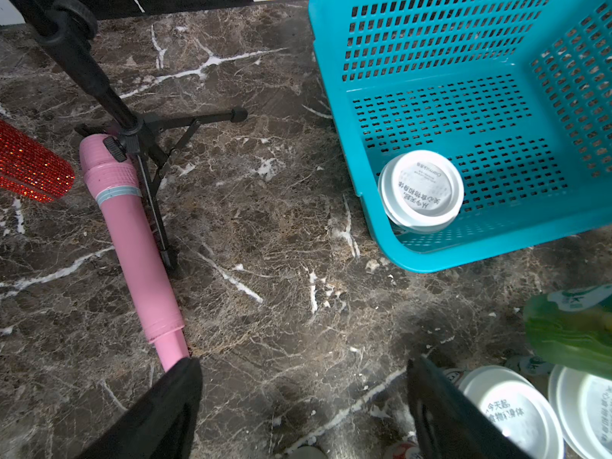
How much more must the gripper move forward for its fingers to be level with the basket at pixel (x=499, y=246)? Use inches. Roughly 3.8 inches ahead of the tips.
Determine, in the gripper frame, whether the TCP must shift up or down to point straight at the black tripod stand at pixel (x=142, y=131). It's up in the gripper's frame.
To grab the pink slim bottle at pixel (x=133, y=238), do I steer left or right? Left, as far as I can tell.
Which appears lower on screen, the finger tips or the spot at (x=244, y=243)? In the picture, the finger tips appear lower than the spot at (x=244, y=243).
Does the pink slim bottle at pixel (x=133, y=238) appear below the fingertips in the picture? Nope.
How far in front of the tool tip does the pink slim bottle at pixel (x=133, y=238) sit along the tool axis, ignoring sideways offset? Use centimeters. 14.7 centimeters more.
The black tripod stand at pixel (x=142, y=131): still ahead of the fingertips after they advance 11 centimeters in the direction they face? yep
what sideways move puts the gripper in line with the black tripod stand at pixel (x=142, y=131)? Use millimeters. Roughly 139 millimeters to the left.
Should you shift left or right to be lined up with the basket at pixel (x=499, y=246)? Right!
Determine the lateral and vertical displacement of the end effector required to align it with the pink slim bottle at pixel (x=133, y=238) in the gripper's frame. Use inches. Go 6.3 inches to the left and 1.3 inches down.
